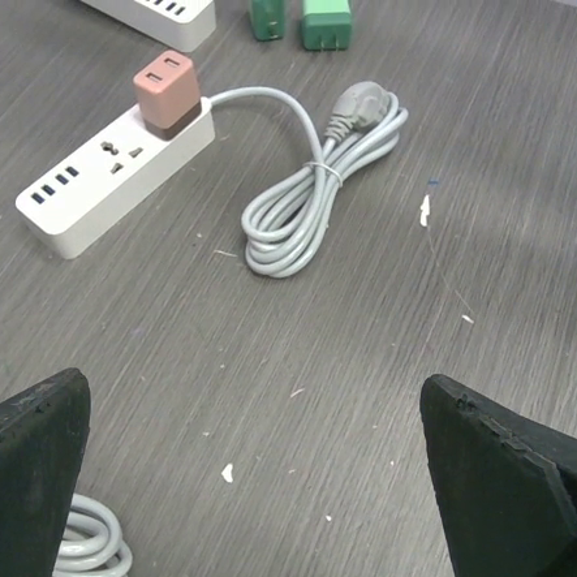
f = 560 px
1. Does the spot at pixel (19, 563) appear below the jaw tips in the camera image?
Yes.
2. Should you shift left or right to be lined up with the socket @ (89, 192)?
Left, as far as I can tell.
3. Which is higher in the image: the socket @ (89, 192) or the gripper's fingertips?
The socket @ (89, 192) is higher in the image.
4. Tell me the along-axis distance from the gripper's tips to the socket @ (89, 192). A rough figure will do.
0.23 metres more.
